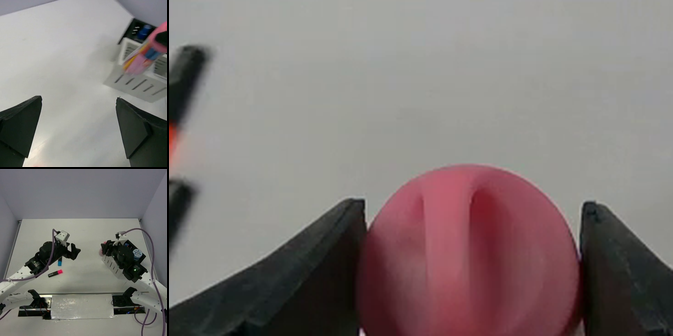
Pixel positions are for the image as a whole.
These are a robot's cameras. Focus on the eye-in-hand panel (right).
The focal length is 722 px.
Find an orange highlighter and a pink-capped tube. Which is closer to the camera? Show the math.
Orange highlighter: pixel (169, 107), depth ~ 52.5 cm
Pink-capped tube: pixel (468, 278), depth ~ 11.5 cm
Compare the depths: 11.5 < 52.5
Closer: pink-capped tube
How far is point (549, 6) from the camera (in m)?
0.512
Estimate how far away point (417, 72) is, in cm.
50.8
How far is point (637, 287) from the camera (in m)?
0.097
